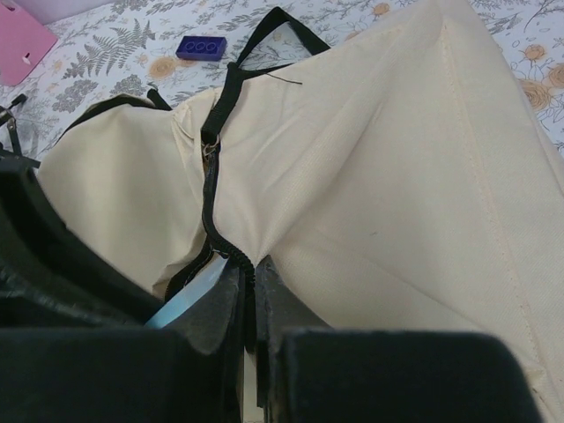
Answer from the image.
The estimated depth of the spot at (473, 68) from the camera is 25.4 cm.
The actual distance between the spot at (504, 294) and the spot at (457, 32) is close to 16.8 cm.
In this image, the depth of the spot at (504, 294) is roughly 22.9 cm.
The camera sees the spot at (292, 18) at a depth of 48.7 cm.
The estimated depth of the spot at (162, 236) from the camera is 30.3 cm.
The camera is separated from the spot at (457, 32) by 25.6 cm.
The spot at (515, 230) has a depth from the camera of 23.5 cm.
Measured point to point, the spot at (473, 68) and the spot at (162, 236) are 25.2 cm apart.
